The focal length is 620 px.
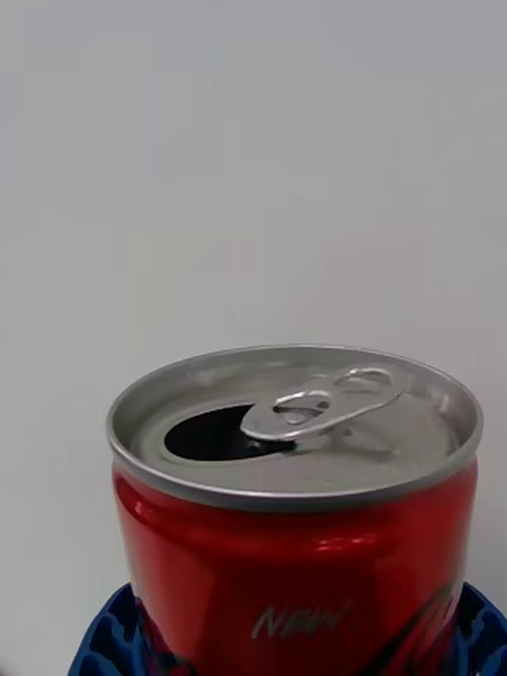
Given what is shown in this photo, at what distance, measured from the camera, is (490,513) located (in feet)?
0.576

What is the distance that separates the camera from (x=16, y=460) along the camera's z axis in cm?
34.4

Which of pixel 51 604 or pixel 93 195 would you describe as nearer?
pixel 93 195

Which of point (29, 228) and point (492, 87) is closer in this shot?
point (492, 87)

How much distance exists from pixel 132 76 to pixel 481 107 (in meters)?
0.120

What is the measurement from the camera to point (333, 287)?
0.618ft

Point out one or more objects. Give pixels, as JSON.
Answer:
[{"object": "can", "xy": [299, 610]}]

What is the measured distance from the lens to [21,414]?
0.325m

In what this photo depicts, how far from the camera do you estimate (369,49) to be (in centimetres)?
16.2

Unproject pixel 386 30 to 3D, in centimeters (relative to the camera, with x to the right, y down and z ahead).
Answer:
(3.4, -7.8, 15.9)

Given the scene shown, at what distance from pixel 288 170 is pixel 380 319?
0.052m

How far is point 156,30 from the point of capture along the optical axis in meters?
0.203

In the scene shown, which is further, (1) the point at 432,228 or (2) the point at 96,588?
(2) the point at 96,588

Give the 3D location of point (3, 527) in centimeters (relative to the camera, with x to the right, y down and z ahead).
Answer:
(-15.3, 11.7, 38.0)

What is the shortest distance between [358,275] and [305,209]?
0.026m

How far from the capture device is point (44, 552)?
35.9 cm

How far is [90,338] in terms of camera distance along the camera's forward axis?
0.270 meters

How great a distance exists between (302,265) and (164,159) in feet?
0.209
